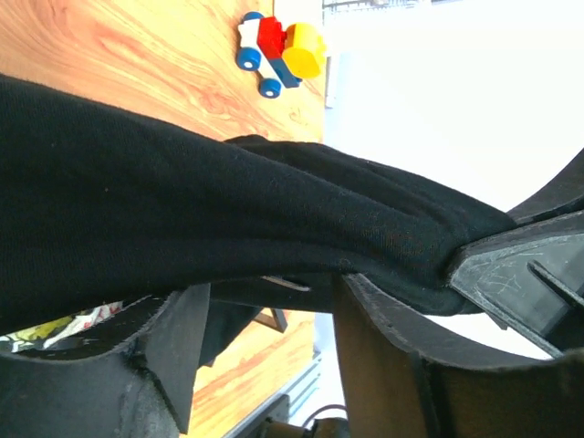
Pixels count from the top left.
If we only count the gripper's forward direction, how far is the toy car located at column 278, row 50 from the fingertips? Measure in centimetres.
35.0 centimetres
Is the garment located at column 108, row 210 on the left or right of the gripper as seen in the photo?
Left
